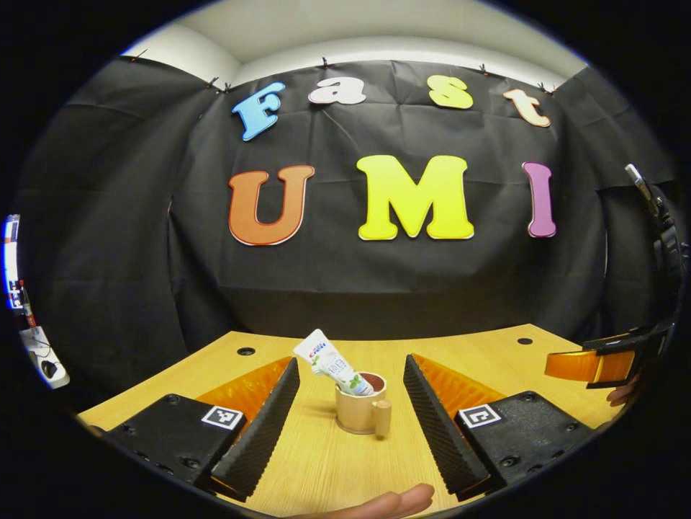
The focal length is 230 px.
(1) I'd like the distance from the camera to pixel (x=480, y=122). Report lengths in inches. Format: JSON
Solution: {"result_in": 24.5}
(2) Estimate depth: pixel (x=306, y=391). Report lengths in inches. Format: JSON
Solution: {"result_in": 14.5}
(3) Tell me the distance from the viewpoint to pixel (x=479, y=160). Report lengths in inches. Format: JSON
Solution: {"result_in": 24.2}
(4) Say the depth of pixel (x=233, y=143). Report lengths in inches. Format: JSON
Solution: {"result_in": 26.8}
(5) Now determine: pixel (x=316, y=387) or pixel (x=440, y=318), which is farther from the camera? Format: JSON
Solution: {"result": "pixel (x=440, y=318)"}
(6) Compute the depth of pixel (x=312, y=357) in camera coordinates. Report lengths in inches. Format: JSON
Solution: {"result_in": 11.0}
